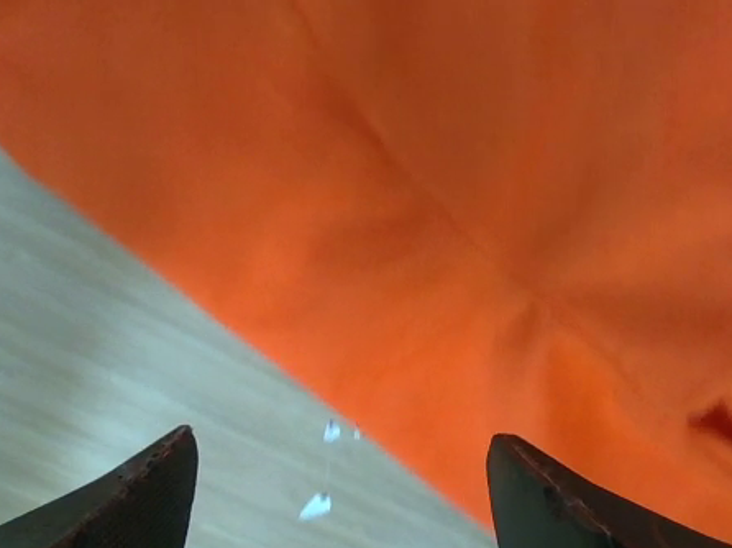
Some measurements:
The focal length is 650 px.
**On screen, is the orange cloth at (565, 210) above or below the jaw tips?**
In the picture, the orange cloth at (565, 210) is above the jaw tips.

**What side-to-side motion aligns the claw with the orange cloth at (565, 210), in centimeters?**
Probably 6 cm right.

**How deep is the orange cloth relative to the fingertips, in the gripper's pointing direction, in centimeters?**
Approximately 7 cm.

